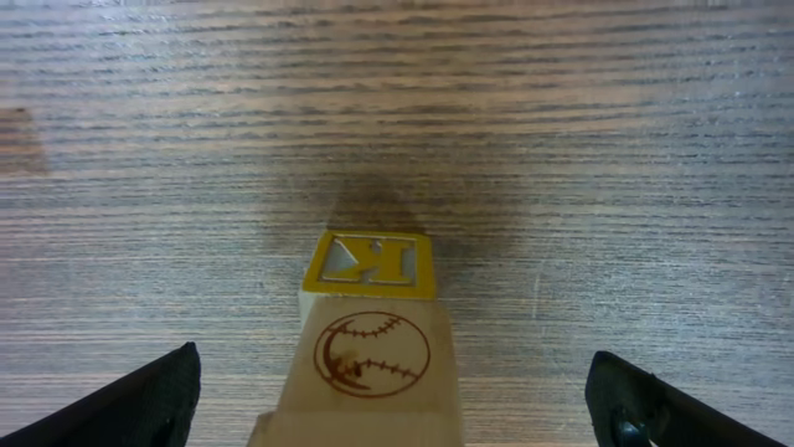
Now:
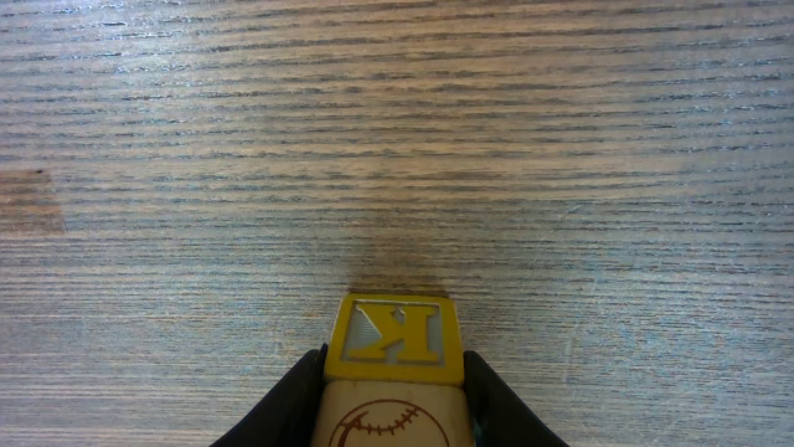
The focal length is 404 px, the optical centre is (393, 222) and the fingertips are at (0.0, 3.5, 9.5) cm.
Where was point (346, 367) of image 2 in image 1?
[324, 286]
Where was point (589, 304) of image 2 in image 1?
[556, 239]
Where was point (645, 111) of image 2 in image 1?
[603, 42]
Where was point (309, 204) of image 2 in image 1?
[285, 140]
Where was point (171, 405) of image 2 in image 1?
[159, 348]
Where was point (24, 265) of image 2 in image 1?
[9, 207]
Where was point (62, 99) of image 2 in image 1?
[40, 35]
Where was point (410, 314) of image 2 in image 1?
[386, 247]
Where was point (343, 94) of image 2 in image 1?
[313, 28]
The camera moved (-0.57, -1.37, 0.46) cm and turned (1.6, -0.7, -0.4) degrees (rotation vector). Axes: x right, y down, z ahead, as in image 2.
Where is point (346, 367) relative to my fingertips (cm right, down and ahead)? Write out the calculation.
In image 1: (324, 286)
Lens distortion: small
With the camera's turn undone = (324, 286) rotated by (-1.6, 0.7, 0.4) degrees = (328, 297)
Parallax in y = 297 - 367 = -70 px
Pixels from centre = 297 - 222 = 75 px
Depth = (focal length · move down - pixels from centre · move ahead) / parallax = (404 · (-1.37) - 75 · 0.46) / (-70) = (-553.48 - 34.5) / (-70) = -587.98 / (-70) = 8.4 cm
Right of the camera = (x - centre x) · depth / focal length = (346 - 393) · 8.4 / 404 = -1.0 cm
Down from the camera = (y - centre y) · depth / focal length = (367 - 222) · 8.4 / 404 = 3.0 cm
From the fingertips = (right, down, depth) - fingertips = (-1.0, 3.0, 8.4) - (0.0, 3.5, 9.5) = (-1.0, -0.5, -1.1) cm
Between the fingers? yes
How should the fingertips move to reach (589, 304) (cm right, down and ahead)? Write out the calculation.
In image 1: (556, 239)
Lens distortion: small
With the camera's turn undone = (556, 239) rotated by (-1.6, 0.7, 0.4) degrees = (562, 252)
Parallax in y = 252 - 304 = -52 px
Pixels from centre = 252 - 222 = 30 px
Depth = (focal length · move down - pixels from centre · move ahead) / parallax = (404 · (-1.37) - 30 · 0.46) / (-52) = (-553.48 - 13.8) / (-52) = -567.28 / (-52) = 10.9 cm
Right of the camera = (x - centre x) · depth / focal length = (589 - 393) · 10.9 / 404 = 5.3 cm
Down from the camera = (y - centre y) · depth / focal length = (304 - 222) · 10.9 / 404 = 2.2 cm
From the fingertips = (right, down, depth) - fingertips = (5.3, 2.2, 10.9) - (0.0, 3.5, 9.5) = (5.3, -1.3, 1.4) cm
Between the fingers? no
